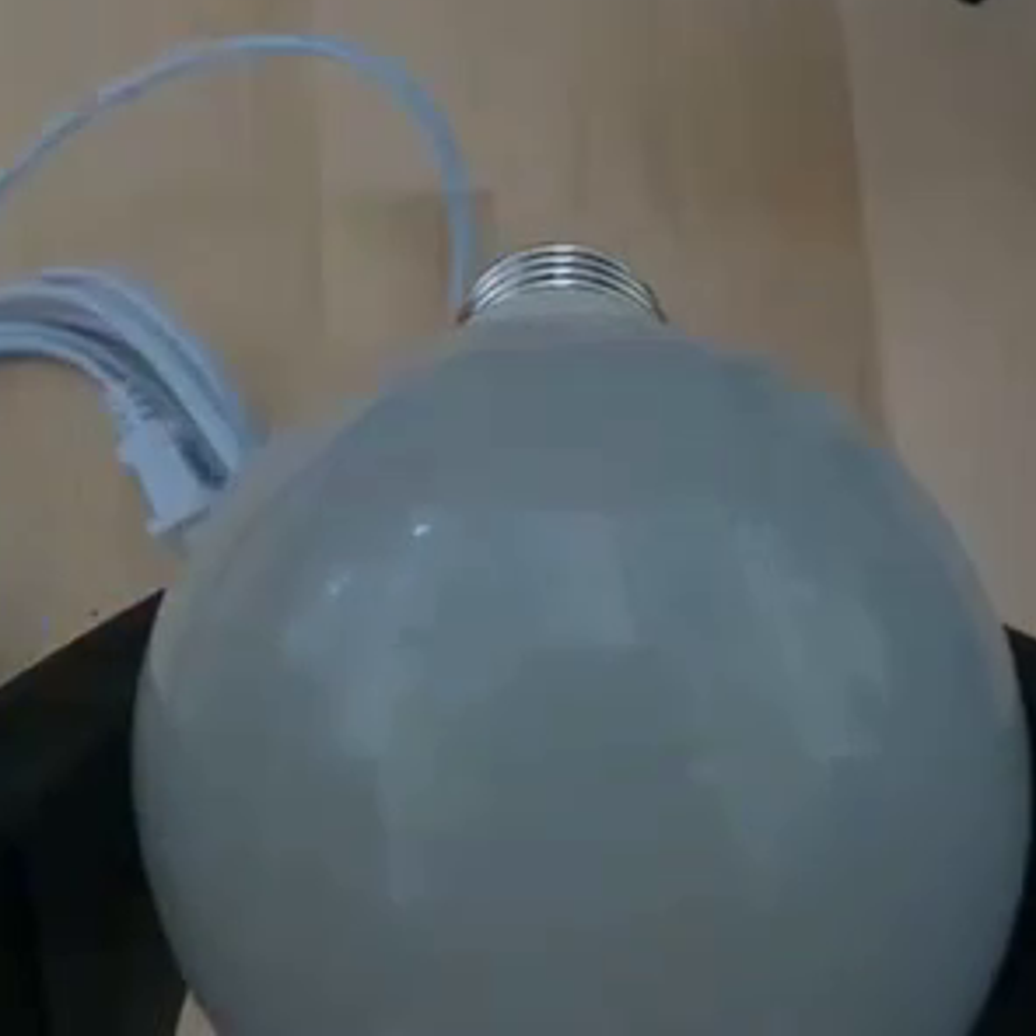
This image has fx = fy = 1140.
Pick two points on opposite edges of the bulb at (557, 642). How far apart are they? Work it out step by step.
Real size ≈ 5.5 cm
Edges: (155, 642), (1002, 642)
Size in the image = 1002 - 155 = 847 px
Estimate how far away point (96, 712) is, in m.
0.074
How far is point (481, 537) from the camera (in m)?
0.064
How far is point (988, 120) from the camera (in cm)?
27.4
